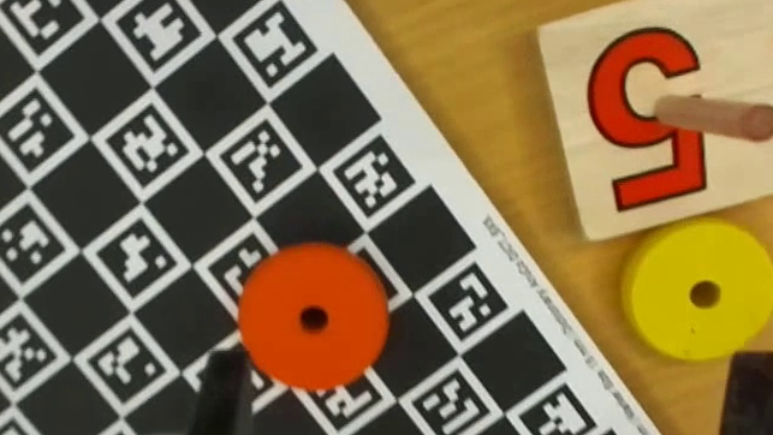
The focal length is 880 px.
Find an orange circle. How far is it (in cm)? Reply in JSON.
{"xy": [313, 313], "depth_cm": 22.0}
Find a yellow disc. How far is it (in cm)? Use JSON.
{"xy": [697, 282], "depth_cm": 22.4}
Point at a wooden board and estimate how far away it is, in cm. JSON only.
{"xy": [735, 36], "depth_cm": 20.3}
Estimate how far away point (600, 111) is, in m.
0.209
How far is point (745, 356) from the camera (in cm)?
15.4
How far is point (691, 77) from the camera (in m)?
0.206
